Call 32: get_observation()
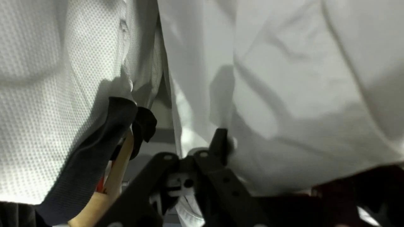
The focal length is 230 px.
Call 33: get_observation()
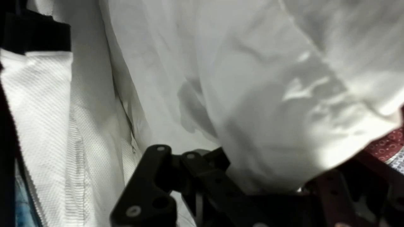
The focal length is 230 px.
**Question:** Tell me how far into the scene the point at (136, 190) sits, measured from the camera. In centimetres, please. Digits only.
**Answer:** 9.4

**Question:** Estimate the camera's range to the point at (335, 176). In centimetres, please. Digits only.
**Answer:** 9.2

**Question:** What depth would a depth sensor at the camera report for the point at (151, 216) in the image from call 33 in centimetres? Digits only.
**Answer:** 8.5

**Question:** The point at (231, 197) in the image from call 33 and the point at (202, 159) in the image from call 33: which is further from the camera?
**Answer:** point at (202, 159) in the image from call 33

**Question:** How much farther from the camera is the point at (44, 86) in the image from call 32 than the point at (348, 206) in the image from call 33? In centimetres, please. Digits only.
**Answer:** 7.5

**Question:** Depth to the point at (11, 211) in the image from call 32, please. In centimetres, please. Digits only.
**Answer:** 16.8

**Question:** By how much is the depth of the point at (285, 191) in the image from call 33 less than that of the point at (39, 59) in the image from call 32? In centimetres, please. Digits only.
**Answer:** 4.7

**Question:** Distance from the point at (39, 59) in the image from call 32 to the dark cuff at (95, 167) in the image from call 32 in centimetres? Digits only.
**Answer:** 9.5

